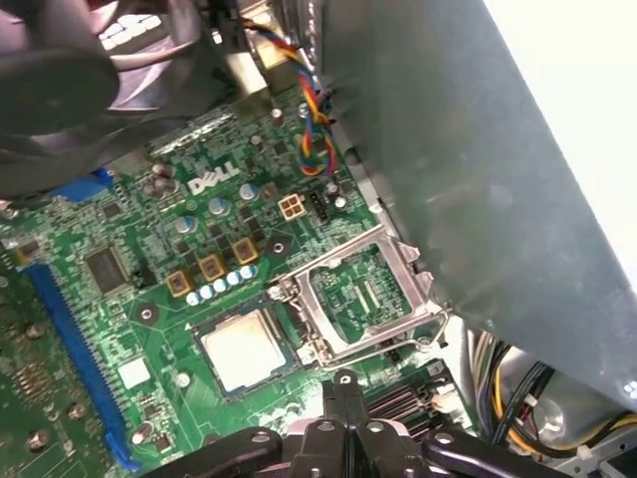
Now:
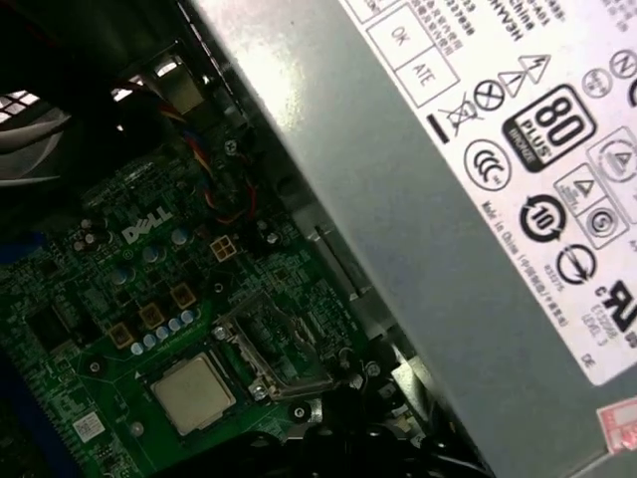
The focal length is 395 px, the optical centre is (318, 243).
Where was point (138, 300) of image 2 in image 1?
[197, 251]
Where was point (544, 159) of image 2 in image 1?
out of view
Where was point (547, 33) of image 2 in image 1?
out of view
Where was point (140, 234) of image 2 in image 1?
[206, 187]
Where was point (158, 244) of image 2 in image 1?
[224, 198]
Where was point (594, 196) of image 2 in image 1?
out of view
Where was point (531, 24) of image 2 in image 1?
out of view
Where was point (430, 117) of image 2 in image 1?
out of view
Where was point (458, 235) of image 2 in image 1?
out of view
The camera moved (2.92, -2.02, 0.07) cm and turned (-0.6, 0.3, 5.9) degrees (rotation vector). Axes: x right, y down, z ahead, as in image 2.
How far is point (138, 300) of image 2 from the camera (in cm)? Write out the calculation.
Match in image 1: (197, 251)
Lens distortion: small
With the camera's turn undone = (197, 251) rotated by (0.6, -0.3, -5.9) degrees = (196, 259)
Shift in x = 196 - 138 = 58 px
Pixels from centre = 196 - 318 = -122 px
Depth = (focal length * move right - pixels from centre * move ahead) / shift = (395 * 2.92 - (-122) * 0.07) / 58 = (1153.4 - (-8.54)) / 58 = 1161.94 / 58 = 20.0 cm
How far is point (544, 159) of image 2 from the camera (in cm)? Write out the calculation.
Match in image 1: out of view, so can't triangulate
Depth ≈ 5.6 cm
